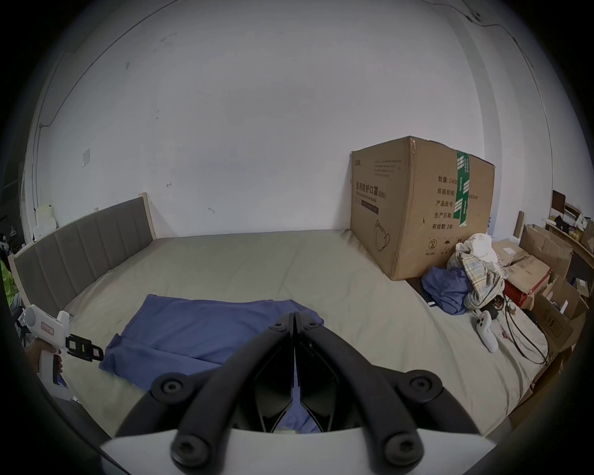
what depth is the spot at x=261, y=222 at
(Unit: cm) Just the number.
112.4

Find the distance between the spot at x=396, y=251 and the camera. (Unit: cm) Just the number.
54.8

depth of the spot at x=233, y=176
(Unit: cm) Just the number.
101.4

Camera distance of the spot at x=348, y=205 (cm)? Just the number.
109.1

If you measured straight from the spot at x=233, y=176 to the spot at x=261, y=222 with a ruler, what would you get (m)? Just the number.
0.346

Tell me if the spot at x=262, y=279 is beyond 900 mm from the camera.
no

